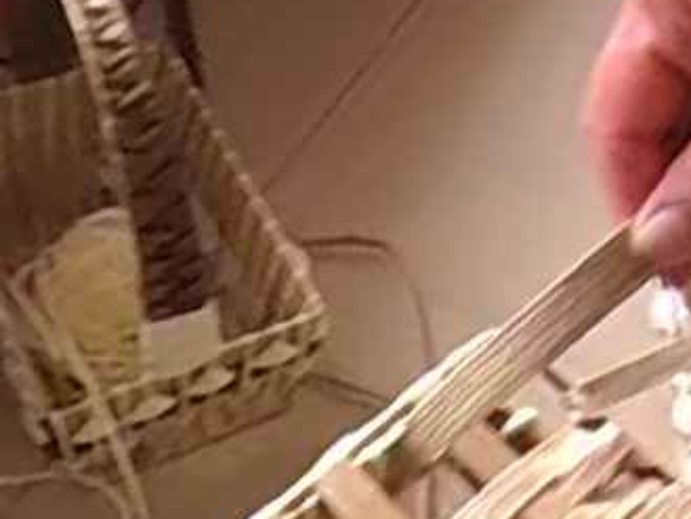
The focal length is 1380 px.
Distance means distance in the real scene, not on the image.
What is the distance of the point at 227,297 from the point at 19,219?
0.672 feet

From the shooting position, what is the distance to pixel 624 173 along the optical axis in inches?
13.38

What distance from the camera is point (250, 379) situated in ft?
3.540

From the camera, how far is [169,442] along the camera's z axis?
1.128 m

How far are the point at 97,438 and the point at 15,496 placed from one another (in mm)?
143

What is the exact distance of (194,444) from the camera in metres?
1.149

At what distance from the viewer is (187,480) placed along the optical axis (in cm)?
111.5

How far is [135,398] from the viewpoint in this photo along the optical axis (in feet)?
3.357

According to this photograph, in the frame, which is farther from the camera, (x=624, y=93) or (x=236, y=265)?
(x=236, y=265)

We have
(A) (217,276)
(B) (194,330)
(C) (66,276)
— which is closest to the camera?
(B) (194,330)

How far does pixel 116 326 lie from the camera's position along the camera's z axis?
43.33 inches

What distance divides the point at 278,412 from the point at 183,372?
196mm

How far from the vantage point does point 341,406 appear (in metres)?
1.193

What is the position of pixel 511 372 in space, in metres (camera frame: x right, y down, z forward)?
(0.040, 0.027, 0.332)

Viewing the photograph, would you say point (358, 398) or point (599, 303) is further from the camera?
point (358, 398)

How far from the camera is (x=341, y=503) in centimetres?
39.1

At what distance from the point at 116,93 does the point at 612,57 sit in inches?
22.00

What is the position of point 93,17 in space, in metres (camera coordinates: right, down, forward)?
(-0.159, -0.152, 0.864)

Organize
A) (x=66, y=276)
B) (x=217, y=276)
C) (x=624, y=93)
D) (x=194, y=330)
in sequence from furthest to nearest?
(x=217, y=276) > (x=66, y=276) > (x=194, y=330) > (x=624, y=93)

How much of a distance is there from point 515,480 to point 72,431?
66.7cm

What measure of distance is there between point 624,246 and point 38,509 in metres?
0.883

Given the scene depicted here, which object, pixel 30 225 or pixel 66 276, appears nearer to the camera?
pixel 66 276

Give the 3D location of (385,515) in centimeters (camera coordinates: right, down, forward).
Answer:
(1.1, 7.2, 39.2)
